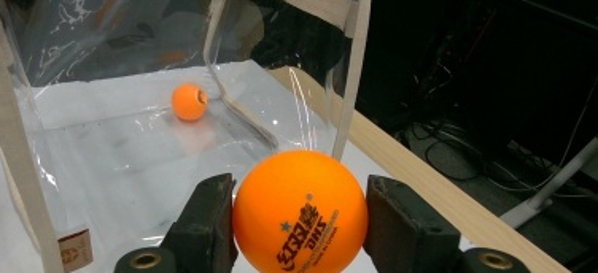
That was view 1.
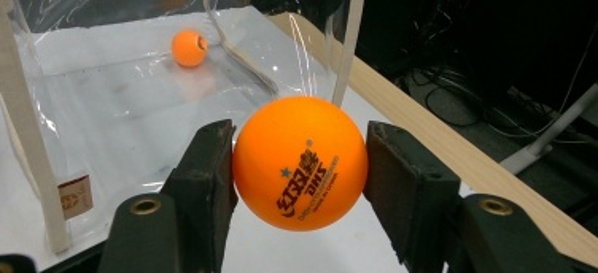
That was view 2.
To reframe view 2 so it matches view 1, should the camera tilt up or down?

Up.

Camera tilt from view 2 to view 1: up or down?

Up.

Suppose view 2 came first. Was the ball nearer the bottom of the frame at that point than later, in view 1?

No.

